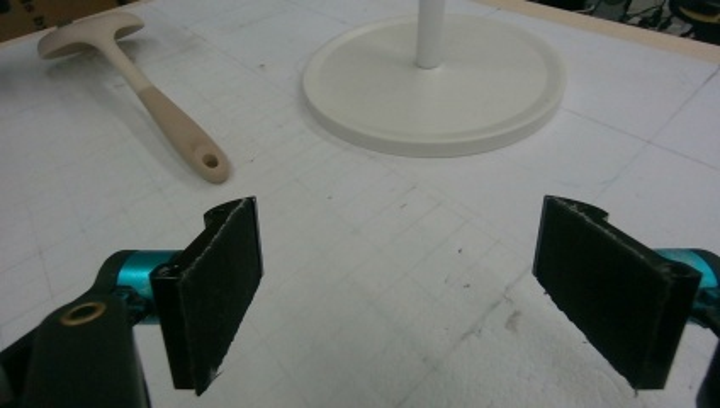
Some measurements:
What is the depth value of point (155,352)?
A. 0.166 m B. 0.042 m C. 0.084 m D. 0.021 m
A. 0.166 m
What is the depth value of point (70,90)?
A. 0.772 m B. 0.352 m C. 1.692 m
B. 0.352 m
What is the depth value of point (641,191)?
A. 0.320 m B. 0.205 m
B. 0.205 m
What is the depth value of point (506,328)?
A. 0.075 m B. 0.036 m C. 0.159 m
C. 0.159 m
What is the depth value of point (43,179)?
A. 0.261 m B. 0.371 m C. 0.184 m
A. 0.261 m
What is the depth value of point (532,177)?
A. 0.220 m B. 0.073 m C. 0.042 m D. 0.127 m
A. 0.220 m
